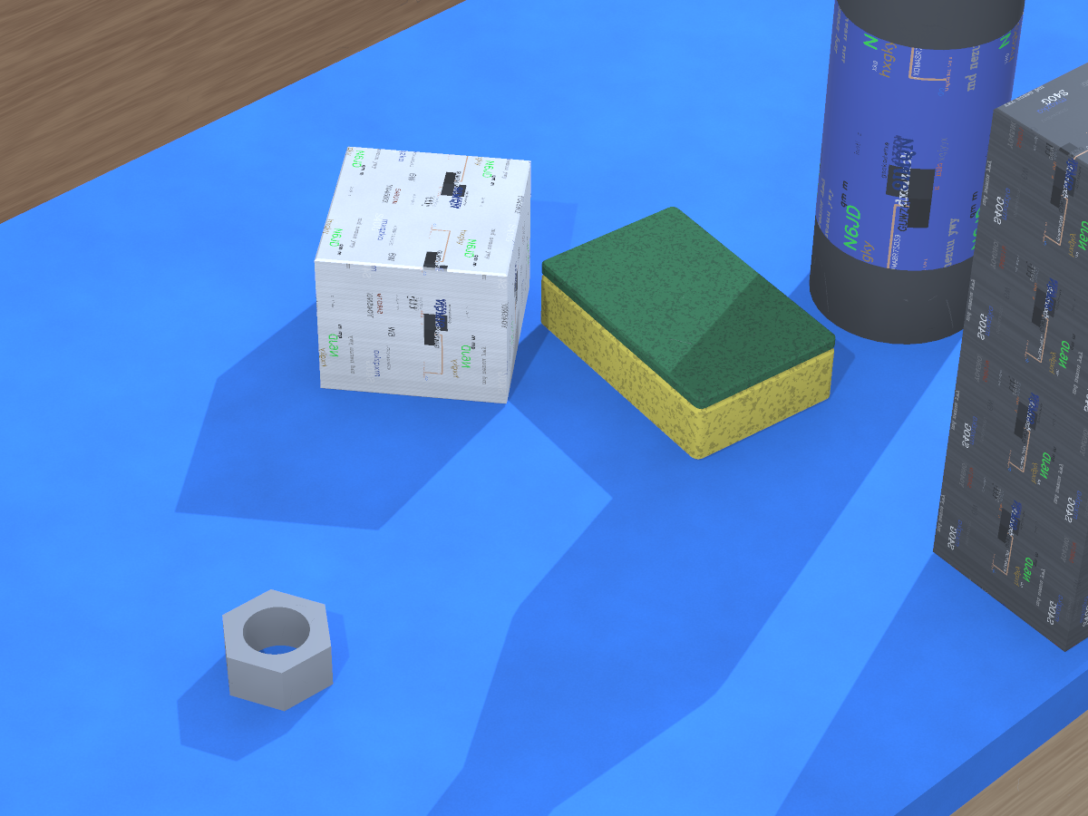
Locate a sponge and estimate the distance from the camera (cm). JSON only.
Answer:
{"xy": [686, 331], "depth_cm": 118.0}

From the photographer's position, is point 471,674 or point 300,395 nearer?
point 471,674

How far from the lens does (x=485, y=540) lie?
3.717 feet

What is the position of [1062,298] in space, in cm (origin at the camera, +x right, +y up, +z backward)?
(18.2, 3.8, -100.6)

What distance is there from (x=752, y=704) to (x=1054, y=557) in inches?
4.94

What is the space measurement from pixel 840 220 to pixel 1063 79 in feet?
0.689

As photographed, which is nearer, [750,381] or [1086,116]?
[1086,116]

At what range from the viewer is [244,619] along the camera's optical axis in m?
1.069

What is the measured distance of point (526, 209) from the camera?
3.968 ft

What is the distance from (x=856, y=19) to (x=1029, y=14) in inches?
12.23

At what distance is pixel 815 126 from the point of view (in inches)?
53.23

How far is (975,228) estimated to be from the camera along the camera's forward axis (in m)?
1.201

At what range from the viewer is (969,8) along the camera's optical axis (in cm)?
112.1

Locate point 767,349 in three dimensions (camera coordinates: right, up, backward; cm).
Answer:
(9.1, 2.4, -117.2)

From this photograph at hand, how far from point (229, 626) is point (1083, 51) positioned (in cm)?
56.9

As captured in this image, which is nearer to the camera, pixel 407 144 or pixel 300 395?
pixel 300 395

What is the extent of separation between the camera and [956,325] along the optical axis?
123.2cm

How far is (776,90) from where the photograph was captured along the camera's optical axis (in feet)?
4.510

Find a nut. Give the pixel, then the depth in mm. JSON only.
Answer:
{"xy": [281, 670], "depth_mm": 1049}
